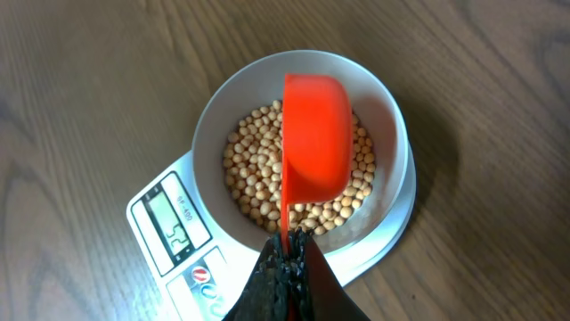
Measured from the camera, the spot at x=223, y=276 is 21.2 centimetres away.
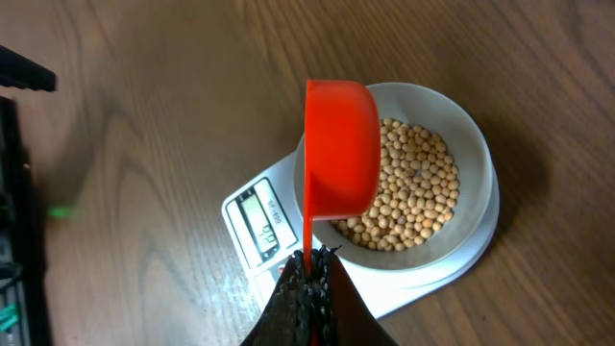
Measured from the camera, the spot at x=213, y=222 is 32.3 centimetres away.
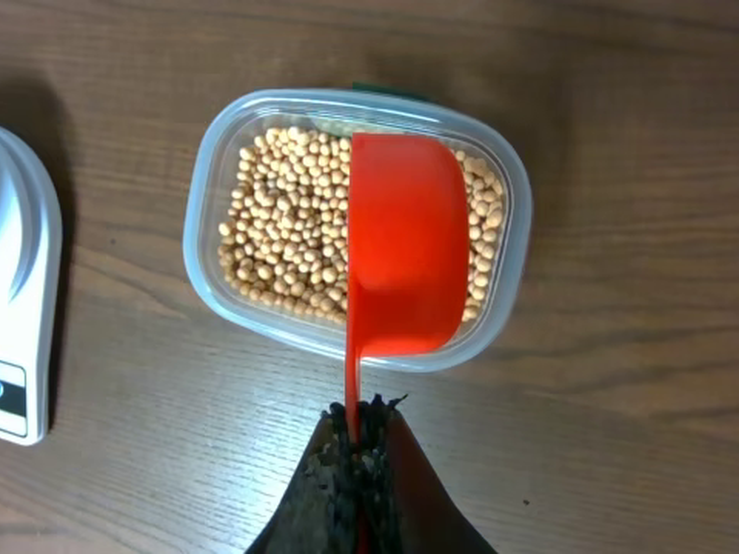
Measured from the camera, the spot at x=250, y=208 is 25.9 centimetres away.
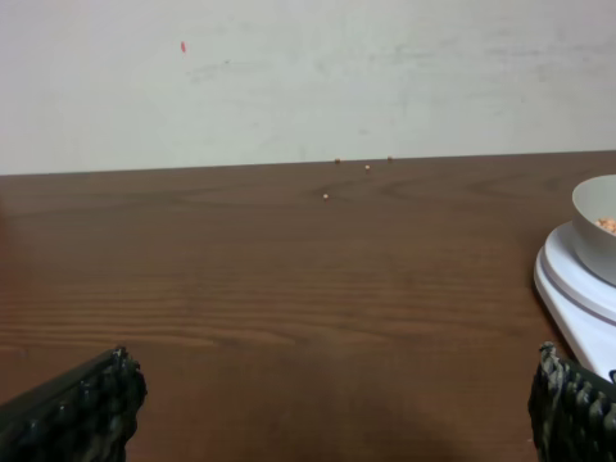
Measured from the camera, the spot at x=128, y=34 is 54.3 centimetres away.
